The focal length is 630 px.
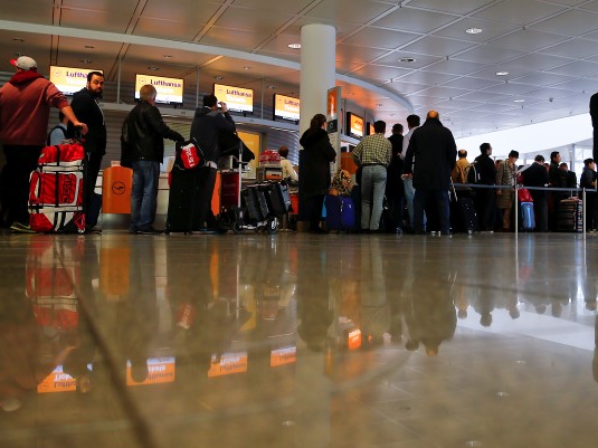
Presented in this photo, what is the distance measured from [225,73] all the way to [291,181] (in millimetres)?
4933

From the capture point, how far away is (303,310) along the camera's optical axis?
0.83m

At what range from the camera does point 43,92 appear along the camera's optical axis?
5351mm

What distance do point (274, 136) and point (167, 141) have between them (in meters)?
2.59

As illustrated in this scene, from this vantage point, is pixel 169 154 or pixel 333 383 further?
pixel 169 154

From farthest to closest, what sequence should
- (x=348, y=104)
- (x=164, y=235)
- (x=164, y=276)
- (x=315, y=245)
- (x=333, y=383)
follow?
(x=348, y=104)
(x=164, y=235)
(x=315, y=245)
(x=164, y=276)
(x=333, y=383)

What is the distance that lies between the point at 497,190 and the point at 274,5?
5119 millimetres

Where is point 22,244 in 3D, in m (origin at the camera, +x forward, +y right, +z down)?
(3.23, -1.40, 0.10)

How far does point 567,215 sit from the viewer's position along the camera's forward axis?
1129cm

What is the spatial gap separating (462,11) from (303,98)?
2.99m

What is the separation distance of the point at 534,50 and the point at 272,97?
6.39 m

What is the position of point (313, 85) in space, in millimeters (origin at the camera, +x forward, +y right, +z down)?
(10845, 255, -2409)

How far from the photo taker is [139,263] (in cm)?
187

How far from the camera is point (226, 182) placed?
294 inches

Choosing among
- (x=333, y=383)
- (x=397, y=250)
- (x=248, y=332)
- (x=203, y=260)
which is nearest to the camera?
(x=333, y=383)

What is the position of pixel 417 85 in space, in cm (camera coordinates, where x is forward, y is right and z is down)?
(1509, 289, -337)

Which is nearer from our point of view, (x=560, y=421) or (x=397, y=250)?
(x=560, y=421)

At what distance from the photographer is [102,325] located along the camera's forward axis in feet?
2.14

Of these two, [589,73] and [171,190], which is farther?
[589,73]

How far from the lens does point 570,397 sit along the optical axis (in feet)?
1.21

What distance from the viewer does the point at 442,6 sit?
9.69m

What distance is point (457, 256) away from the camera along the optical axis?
249 centimetres

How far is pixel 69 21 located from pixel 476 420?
11.9m
